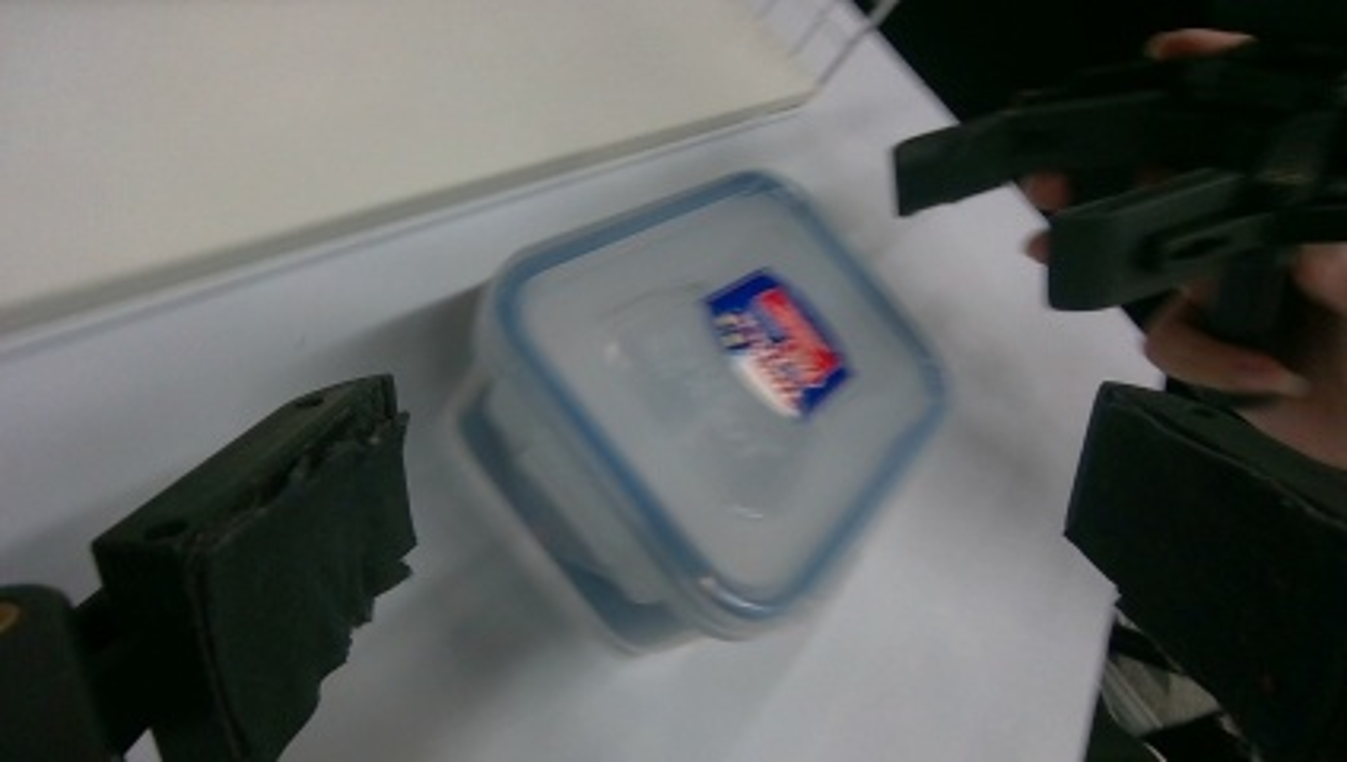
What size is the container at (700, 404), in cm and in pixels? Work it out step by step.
Real size: about 9.2 cm
Edges: (556, 238), (837, 566)
Size in the image = sqrt((837 - 556)^2 + (566 - 238)^2) = 432 px
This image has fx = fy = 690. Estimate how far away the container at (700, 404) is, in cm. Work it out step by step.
Distance from the camera = focal length * real size / size in the image = 690 * 9.2 / 432 = 14.7 cm
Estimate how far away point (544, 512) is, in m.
0.148
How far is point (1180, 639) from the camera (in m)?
0.075
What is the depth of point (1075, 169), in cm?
21.9
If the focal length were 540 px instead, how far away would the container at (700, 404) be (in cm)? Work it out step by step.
Distance from the camera = focal length * real size / size in the image = 540 * 9.2 / 432 = 11.5 cm
